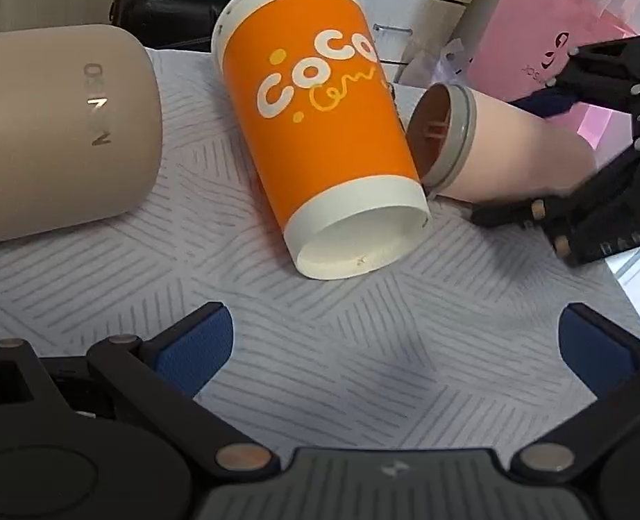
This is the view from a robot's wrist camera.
Do you see an orange cup anywhere? Answer yes or no.
Answer:
Yes.
Using depth, how far is the spot at (125, 169) from the spot at (519, 422)?
Answer:
Around 19.3cm.
